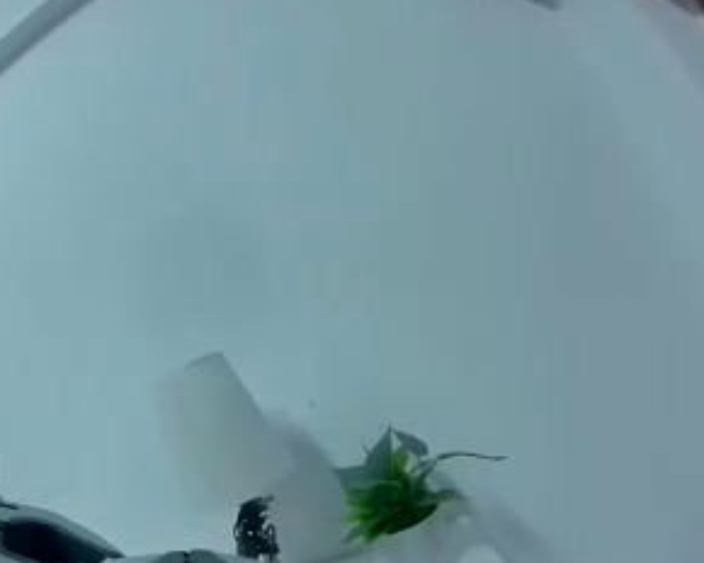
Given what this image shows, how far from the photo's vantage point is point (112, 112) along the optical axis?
646 mm

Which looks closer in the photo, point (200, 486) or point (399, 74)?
point (200, 486)

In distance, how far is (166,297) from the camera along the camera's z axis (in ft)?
1.908

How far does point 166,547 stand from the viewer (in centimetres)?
49.3

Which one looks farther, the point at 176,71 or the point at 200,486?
the point at 176,71

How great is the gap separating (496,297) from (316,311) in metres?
0.288

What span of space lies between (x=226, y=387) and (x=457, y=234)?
441 millimetres

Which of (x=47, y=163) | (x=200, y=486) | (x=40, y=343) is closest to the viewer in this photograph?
(x=200, y=486)

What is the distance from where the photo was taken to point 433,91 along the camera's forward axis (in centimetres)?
69.4

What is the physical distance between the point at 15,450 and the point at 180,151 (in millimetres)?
723

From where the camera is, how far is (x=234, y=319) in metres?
0.586

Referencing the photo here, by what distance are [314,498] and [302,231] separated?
44.0 centimetres

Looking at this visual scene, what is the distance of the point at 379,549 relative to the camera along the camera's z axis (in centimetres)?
40.5

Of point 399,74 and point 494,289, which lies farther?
point 399,74

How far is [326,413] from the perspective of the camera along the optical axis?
571 mm

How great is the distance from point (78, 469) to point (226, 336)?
16.16 inches

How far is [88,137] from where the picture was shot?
0.632 meters

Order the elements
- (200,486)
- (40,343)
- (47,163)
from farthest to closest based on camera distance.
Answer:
(47,163), (40,343), (200,486)

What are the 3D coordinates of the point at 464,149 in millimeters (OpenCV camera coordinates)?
(198, -224, 674)

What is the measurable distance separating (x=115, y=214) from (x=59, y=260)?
154 millimetres

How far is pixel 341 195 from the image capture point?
0.641 m

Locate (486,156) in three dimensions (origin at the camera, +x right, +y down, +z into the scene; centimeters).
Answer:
(23.5, -21.2, 67.5)

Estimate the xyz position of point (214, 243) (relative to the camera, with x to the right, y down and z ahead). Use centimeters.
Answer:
(-22.6, -7.1, 60.8)
